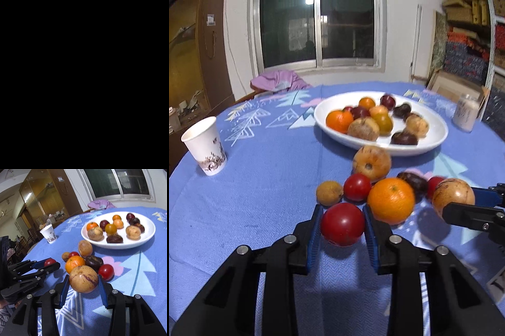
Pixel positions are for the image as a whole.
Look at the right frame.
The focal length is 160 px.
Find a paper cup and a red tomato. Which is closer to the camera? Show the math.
Paper cup: at (205, 147), depth ≈ 17.8 cm
Red tomato: at (342, 223), depth ≈ 9.9 cm
Depths: 9.9 < 17.8
Closer to the camera: red tomato
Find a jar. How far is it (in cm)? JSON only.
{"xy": [465, 117], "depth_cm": 29.4}
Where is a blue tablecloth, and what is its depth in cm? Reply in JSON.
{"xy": [254, 196], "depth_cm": 18.0}
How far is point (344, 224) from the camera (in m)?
0.099
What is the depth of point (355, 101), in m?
0.361
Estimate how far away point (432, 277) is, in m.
0.055
